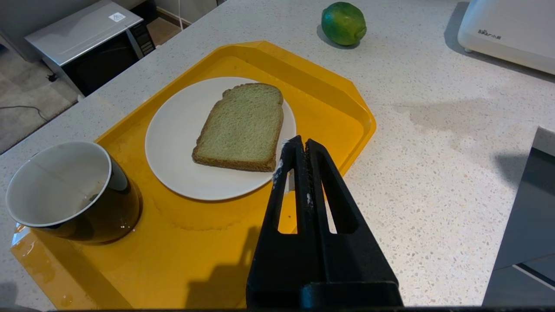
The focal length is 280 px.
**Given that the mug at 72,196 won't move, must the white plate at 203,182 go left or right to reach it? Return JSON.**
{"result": "left"}

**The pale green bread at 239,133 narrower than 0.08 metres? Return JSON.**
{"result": false}

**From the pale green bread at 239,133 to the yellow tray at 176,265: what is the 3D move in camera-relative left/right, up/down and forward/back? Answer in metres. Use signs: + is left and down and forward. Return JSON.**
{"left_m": 0.062, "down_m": 0.149, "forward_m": -0.057}

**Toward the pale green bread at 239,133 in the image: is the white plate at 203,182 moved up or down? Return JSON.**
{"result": "up"}

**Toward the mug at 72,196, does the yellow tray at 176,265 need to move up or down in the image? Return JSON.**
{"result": "up"}

